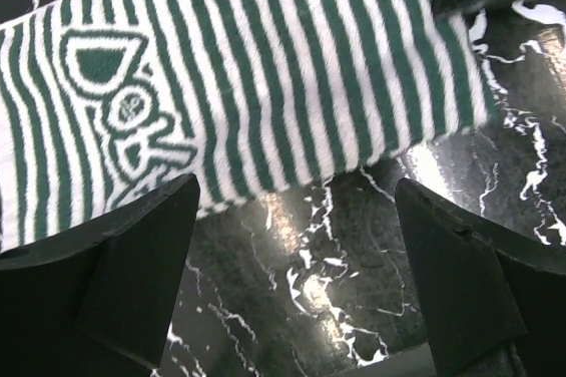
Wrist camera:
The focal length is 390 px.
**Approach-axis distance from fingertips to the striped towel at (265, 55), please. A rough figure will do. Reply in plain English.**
14 centimeters from the fingertips.

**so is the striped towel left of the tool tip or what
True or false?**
True

